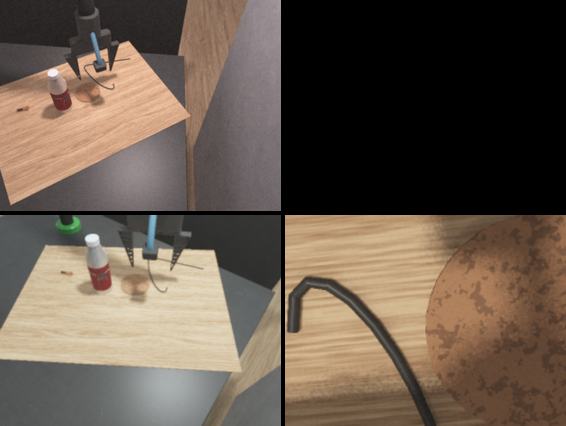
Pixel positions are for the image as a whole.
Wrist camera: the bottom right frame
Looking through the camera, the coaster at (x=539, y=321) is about 13.5 centimetres away.
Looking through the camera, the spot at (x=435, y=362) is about 13.8 centimetres away.
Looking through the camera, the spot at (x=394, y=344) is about 13.6 centimetres away.
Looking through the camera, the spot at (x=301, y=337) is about 13.8 centimetres away.
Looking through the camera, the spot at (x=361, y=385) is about 14.3 centimetres away.
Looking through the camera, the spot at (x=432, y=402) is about 14.6 centimetres away.
